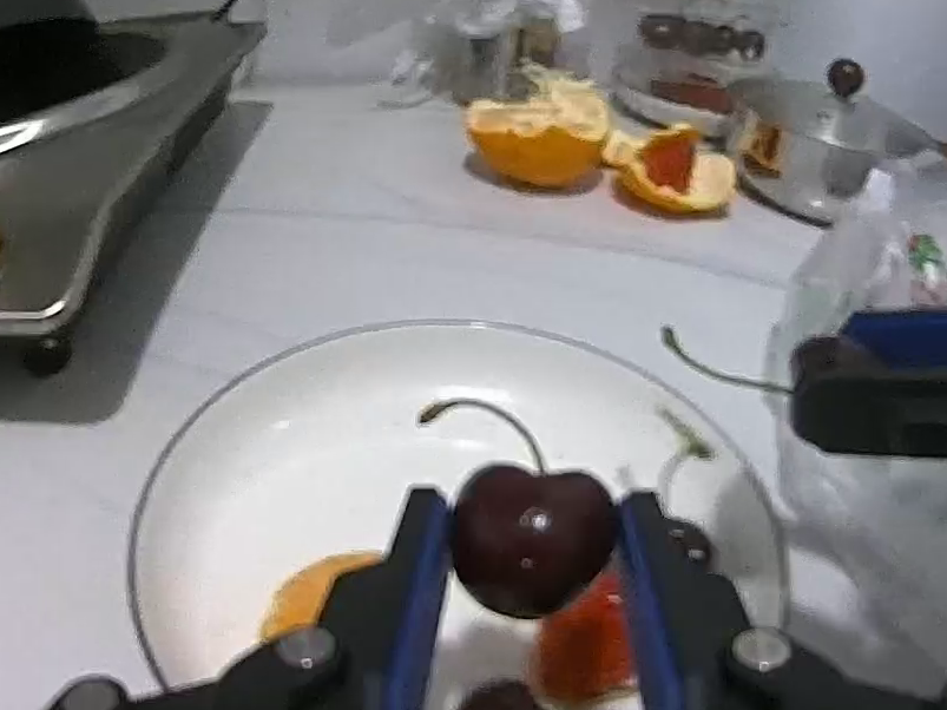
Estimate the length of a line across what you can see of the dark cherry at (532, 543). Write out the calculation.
Actual size: about 2.4 cm
Endpoints: (524, 620), (540, 472)
Size in pixels = sqrt((540 - 524)^2 + (620 - 472)^2) = 149 px
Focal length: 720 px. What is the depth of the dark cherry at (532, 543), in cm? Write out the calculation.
Distance from the camera = focal length * actual size / size in pixels = 720 * 2.4 / 149 = 11.6 cm
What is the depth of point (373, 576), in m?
0.094
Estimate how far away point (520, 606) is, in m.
0.110
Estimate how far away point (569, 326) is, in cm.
33.7
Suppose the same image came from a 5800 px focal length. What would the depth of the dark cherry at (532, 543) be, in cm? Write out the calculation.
Distance from the camera = focal length * actual size / size in pixels = 5800 * 2.4 / 149 = 93.4 cm
